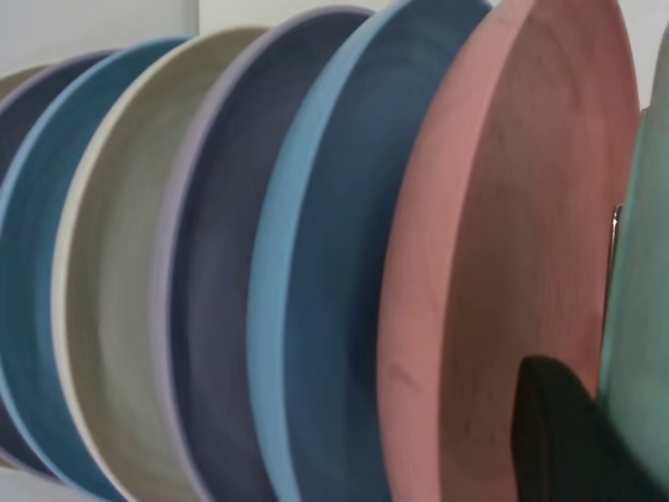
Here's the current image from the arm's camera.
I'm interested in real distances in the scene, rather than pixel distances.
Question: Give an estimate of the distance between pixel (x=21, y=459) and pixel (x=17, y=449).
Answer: 0.4 centimetres.

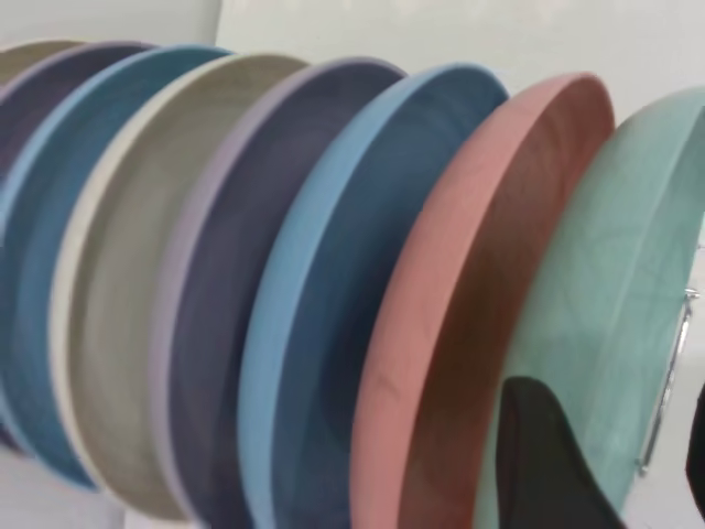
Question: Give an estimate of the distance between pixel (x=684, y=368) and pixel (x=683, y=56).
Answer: 16.6 centimetres.

